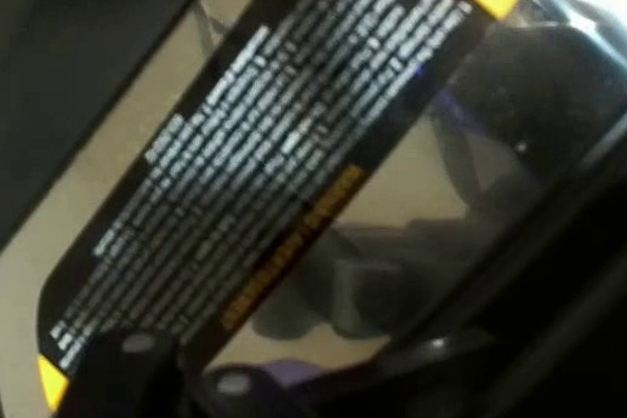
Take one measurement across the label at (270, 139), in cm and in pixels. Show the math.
Real span: about 3.5 cm
Opposite edges: (196, 77), (345, 202)
Span in pixels = sqrt((345 - 196)^2 + (202 - 77)^2) = 194 px
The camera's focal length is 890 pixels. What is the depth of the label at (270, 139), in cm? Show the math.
Distance = focal length * real span / span in pixels = 890 * 3.5 / 194 = 16.1 cm
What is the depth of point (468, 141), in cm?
15.3
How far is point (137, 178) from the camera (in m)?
0.169
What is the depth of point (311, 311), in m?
0.165
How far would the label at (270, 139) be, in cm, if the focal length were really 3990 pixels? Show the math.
Distance = focal length * real span / span in pixels = 3990 * 3.5 / 194 = 72.0 cm
